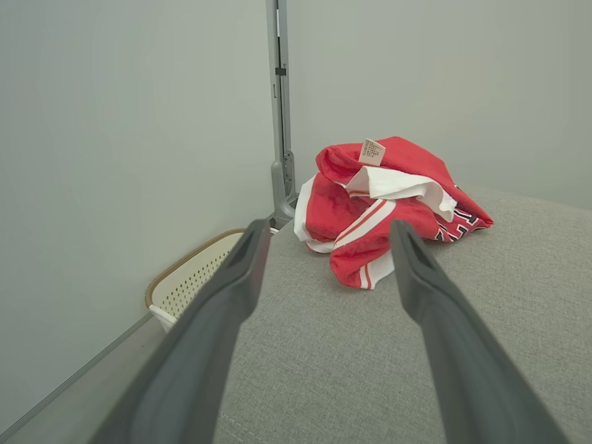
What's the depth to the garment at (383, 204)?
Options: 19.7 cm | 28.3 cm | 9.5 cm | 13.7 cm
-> 28.3 cm
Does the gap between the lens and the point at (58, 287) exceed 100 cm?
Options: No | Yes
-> No
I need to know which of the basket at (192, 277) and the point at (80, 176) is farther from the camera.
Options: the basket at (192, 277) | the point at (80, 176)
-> the basket at (192, 277)
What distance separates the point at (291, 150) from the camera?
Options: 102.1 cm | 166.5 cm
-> 102.1 cm
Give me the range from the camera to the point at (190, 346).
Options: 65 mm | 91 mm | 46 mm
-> 65 mm
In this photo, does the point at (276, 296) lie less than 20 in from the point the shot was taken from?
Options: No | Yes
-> Yes
